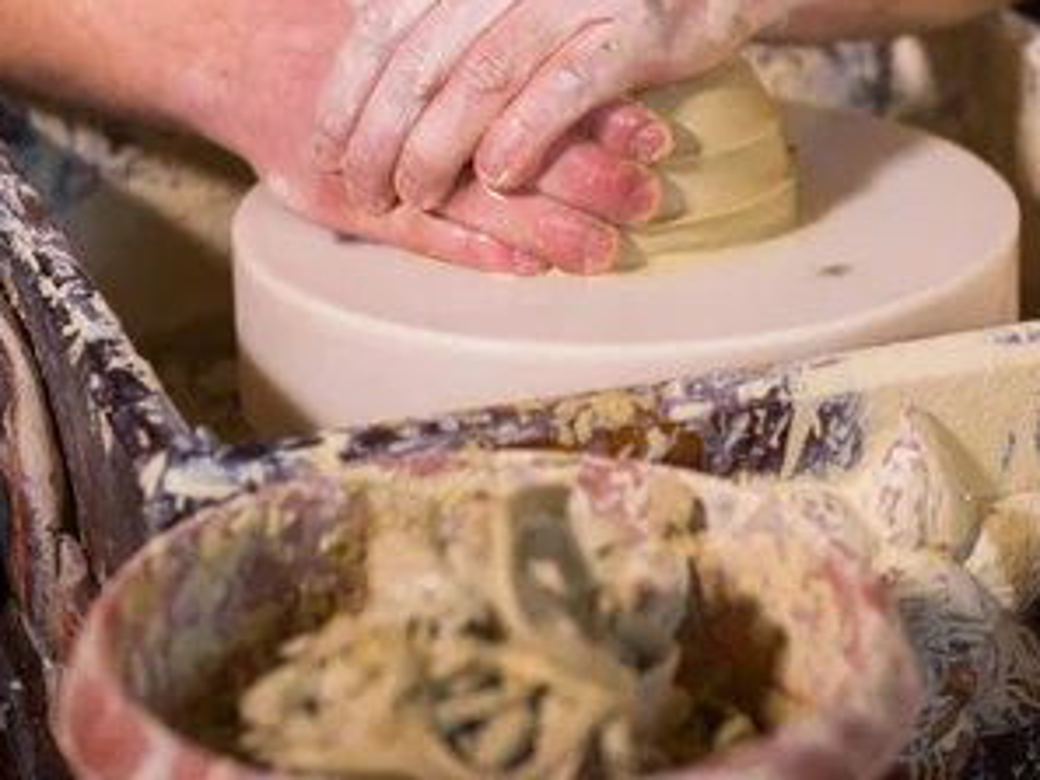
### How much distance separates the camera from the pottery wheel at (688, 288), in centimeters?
It's 133.0 cm away.

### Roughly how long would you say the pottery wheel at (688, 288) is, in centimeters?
close to 29.0 cm

